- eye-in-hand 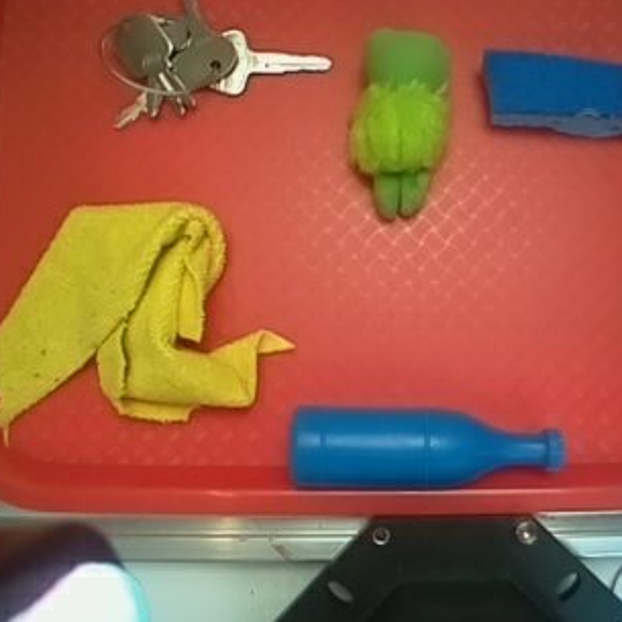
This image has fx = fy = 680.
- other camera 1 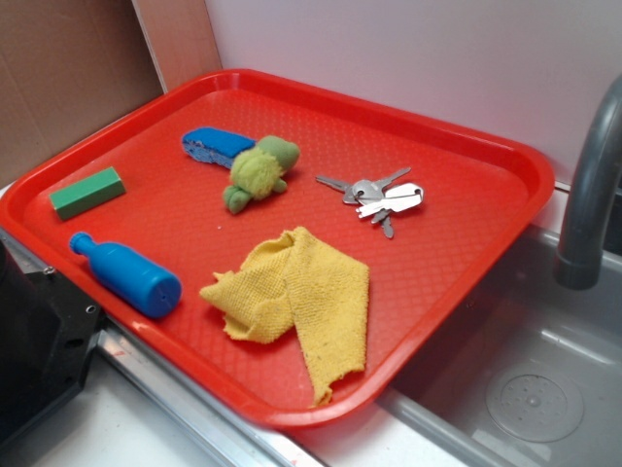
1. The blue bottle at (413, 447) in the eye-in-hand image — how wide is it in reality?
Looks like 31 millimeters.
